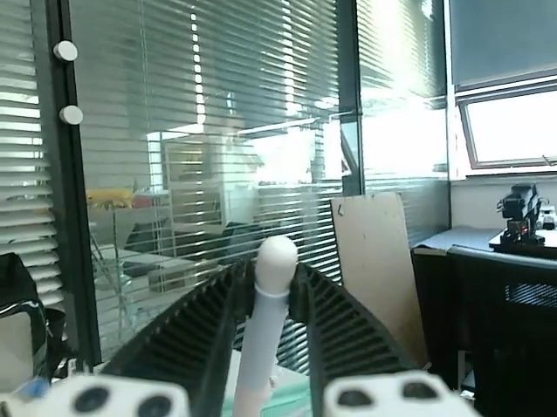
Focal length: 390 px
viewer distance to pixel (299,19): 126 cm
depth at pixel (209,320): 10 cm
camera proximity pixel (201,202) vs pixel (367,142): pixel (201,202)
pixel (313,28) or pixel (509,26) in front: pixel (313,28)
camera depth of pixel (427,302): 162 cm
